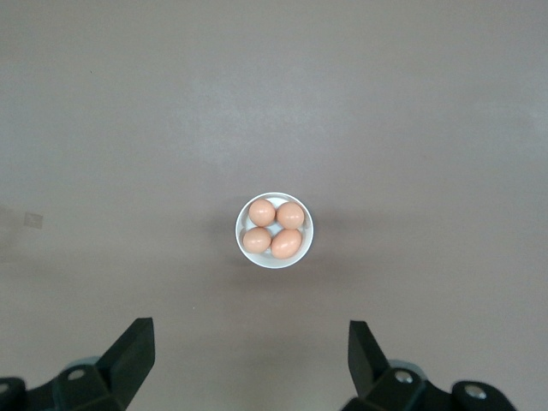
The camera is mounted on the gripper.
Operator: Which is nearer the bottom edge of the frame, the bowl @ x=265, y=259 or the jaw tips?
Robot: The jaw tips.
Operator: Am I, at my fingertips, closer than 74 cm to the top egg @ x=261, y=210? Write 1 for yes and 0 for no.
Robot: 1
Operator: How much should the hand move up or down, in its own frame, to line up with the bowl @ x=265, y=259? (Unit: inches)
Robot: Down: 2.6 in.
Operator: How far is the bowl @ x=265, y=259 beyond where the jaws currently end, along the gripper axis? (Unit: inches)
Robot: About 14.1 in.
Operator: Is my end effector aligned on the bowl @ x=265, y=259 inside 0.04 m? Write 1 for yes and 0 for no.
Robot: 0
